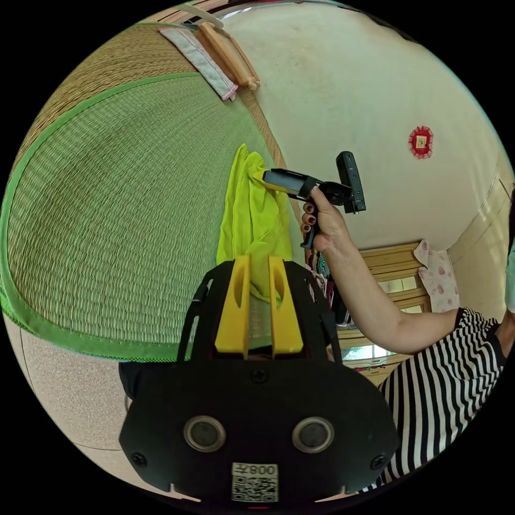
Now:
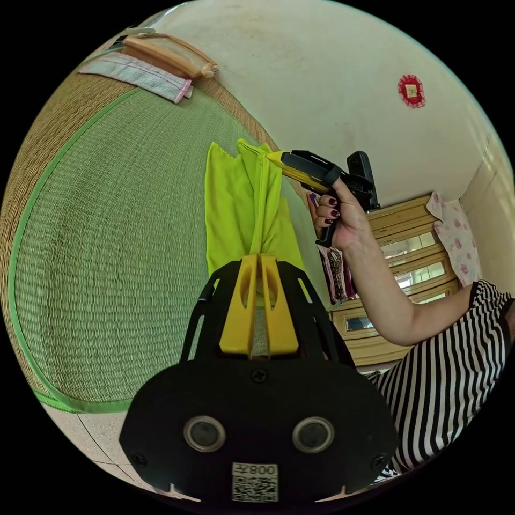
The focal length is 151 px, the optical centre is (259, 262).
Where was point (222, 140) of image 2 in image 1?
[248, 146]
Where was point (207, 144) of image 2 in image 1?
[237, 144]
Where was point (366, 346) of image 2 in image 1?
hidden
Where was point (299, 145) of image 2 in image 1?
[307, 174]
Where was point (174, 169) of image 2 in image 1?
[210, 150]
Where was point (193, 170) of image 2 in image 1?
[223, 159]
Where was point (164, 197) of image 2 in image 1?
[199, 166]
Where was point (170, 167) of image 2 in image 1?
[207, 147]
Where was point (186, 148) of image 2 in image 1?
[222, 140]
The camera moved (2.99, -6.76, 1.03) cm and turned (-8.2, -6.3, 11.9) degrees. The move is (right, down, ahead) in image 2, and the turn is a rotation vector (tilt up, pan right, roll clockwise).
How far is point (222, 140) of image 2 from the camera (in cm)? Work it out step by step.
In image 1: (248, 146)
Lens distortion: too large to triangulate
Depth by eye ≈ 34.8 cm
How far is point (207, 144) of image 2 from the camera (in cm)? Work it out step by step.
In image 1: (237, 144)
Lens distortion: too large to triangulate
Depth by eye ≈ 29.2 cm
